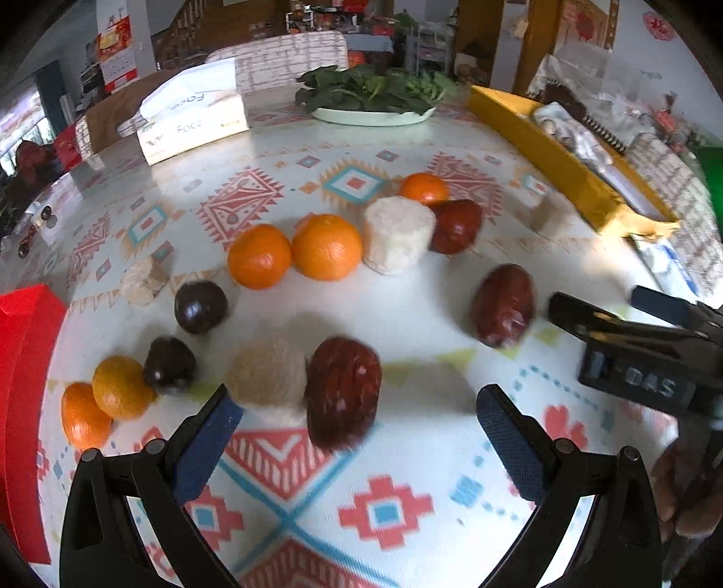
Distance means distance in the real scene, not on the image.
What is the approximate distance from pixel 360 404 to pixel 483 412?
5.4cm

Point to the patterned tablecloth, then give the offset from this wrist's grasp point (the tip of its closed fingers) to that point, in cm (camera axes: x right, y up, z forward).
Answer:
(406, 521), offset (1.9, -5.3, -4.4)

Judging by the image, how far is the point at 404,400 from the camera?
4.56 inches

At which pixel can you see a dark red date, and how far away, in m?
[343,391], 0.091 m

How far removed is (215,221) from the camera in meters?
0.180

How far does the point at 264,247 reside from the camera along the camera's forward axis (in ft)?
0.408

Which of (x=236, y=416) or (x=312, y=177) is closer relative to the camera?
(x=236, y=416)

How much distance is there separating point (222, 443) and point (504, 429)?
0.103 m

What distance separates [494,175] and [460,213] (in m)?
0.129

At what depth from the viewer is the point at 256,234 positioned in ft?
0.414

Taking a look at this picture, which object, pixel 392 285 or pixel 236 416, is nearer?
pixel 236 416

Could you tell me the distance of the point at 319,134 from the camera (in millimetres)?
260

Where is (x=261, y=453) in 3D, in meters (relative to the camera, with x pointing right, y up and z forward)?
(-0.042, -0.063, 0.101)

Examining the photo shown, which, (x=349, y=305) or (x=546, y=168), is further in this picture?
(x=546, y=168)

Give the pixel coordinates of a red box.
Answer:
(22, 384)

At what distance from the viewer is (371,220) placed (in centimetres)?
13.1

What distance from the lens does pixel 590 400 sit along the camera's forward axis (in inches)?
4.33

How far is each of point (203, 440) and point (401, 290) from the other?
0.384ft

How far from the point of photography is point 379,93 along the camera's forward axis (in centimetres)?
24.5

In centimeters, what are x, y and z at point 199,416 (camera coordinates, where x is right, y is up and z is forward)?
(-5.4, -3.8, 7.7)
